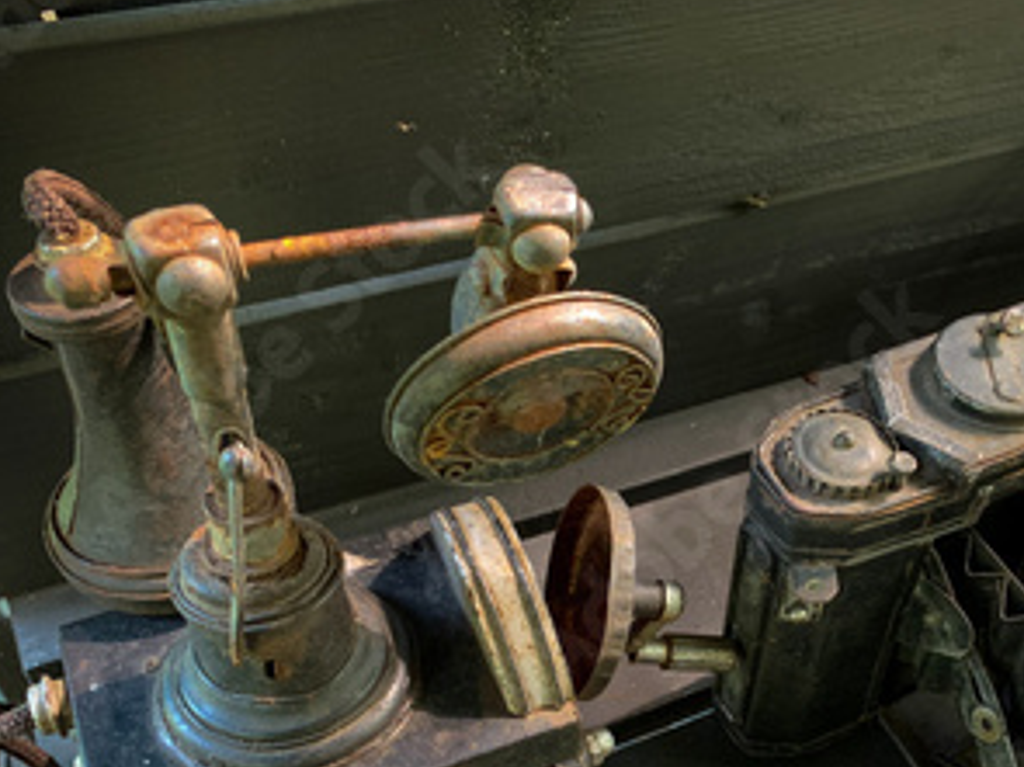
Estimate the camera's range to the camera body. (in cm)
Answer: 45.6cm
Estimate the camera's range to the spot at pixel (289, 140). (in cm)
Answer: 49.7cm
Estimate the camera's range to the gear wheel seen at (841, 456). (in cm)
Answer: 45.5cm
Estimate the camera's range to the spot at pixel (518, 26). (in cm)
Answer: 50.7cm
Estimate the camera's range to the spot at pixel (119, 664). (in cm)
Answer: 40.6cm
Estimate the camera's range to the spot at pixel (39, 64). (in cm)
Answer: 44.8cm
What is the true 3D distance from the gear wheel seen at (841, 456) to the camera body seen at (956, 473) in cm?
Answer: 2.9cm
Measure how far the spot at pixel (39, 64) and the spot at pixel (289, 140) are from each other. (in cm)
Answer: 6.9cm
